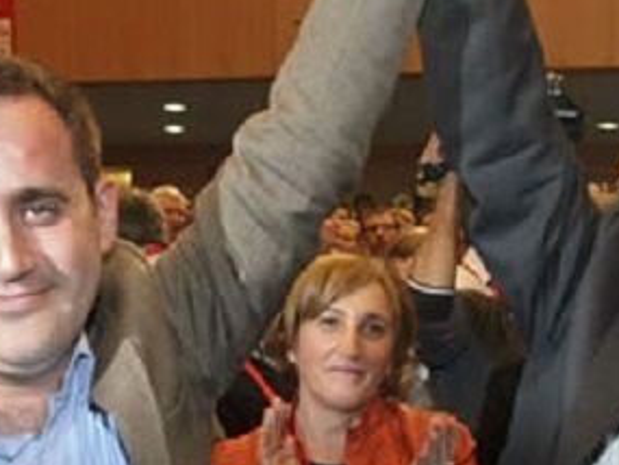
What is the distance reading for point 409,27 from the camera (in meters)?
1.62

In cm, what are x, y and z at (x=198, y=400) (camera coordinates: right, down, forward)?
(-12, 19, 158)

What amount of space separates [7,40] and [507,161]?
921 centimetres

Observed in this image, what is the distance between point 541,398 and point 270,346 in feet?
5.42

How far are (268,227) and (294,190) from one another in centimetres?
5

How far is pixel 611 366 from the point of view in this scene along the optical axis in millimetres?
1815

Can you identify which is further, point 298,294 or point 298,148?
point 298,294

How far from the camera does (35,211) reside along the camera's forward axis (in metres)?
1.43

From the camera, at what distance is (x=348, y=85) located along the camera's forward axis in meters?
1.56

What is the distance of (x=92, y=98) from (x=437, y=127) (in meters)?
9.08

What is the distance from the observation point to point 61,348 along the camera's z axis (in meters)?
1.45

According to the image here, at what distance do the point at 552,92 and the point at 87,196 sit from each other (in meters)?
0.88

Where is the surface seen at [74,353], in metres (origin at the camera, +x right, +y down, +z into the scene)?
(-0.25, 0.13, 1.53)

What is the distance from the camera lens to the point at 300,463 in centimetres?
253

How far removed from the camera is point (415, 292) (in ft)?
9.79

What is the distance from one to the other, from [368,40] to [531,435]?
23.3 inches

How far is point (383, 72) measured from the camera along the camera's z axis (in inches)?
62.2

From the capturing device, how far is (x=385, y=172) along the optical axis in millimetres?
12296

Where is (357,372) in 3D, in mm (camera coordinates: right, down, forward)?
(90, 266, 2756)

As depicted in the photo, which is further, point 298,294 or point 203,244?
point 298,294
